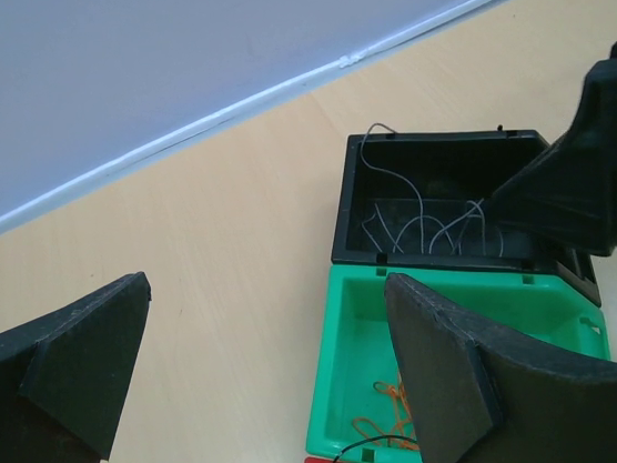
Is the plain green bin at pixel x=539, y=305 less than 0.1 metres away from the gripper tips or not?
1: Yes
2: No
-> 2
